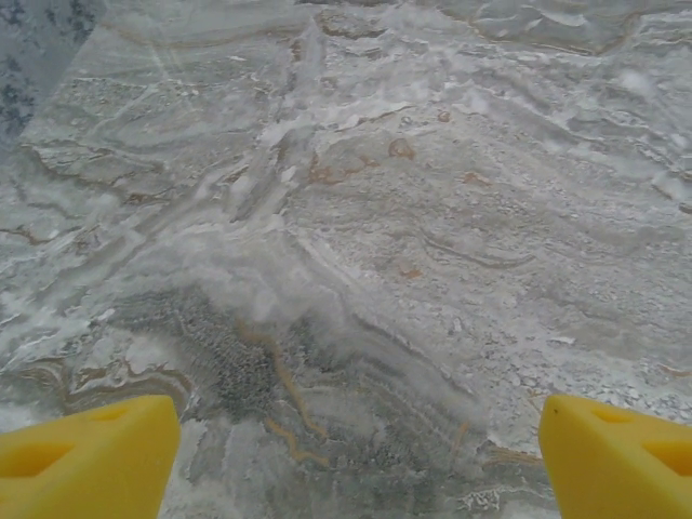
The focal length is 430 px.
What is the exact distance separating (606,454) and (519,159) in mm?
177

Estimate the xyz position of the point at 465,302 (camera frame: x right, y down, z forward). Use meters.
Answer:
(0.048, 0.018, 0.180)

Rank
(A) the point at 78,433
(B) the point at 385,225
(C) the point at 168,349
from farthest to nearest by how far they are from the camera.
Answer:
(B) the point at 385,225 > (C) the point at 168,349 > (A) the point at 78,433

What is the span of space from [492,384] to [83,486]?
138 mm

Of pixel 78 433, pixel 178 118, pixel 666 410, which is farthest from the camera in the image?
pixel 178 118

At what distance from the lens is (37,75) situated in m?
0.334

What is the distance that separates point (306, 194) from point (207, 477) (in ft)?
0.437

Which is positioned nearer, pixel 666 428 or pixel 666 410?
pixel 666 428

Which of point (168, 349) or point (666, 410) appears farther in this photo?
point (168, 349)

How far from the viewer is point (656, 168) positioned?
0.207 meters

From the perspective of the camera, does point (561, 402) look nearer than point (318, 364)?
Yes

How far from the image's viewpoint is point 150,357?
0.180 metres

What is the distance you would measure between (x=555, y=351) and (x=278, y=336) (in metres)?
0.112

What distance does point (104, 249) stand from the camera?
0.693 ft

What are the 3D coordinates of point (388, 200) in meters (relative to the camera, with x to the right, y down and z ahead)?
(0.019, -0.030, 0.211)

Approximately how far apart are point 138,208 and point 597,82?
26.5 centimetres

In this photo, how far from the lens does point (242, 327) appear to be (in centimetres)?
18.3

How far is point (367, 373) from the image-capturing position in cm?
16.8

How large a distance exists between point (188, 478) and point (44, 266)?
0.132m

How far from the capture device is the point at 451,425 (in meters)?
0.156

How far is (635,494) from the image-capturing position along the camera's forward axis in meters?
0.062

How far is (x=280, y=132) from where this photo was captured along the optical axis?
0.242 m

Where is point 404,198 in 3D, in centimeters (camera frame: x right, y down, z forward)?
(2.7, -3.1, 21.1)
